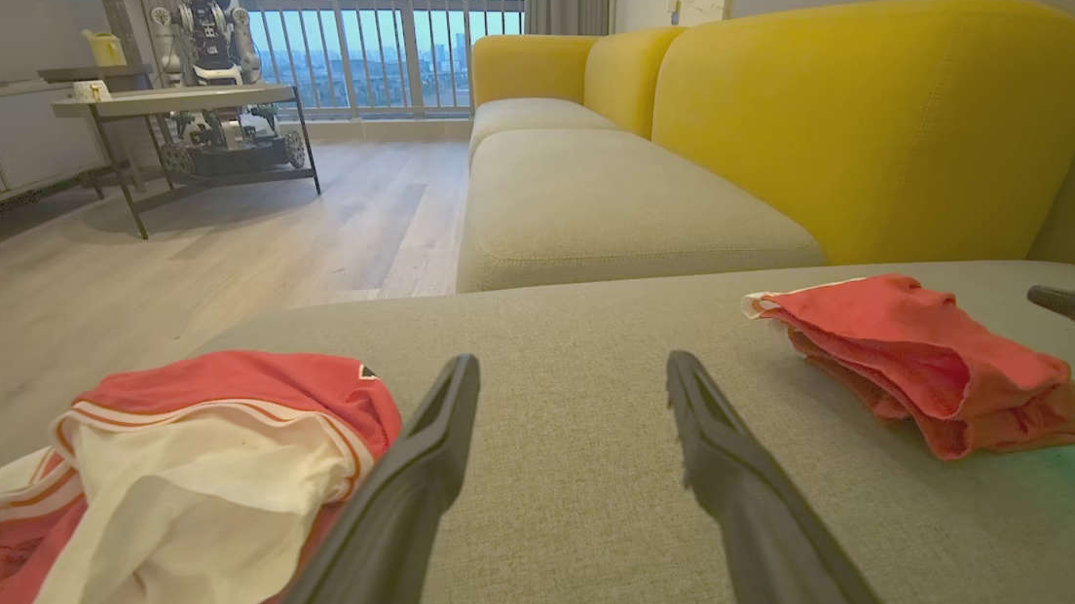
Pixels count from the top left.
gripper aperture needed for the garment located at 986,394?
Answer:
7.7 cm
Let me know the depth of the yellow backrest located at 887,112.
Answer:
66.1 cm
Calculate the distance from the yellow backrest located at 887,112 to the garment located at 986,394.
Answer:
59.7 cm
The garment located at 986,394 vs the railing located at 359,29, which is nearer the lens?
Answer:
the garment
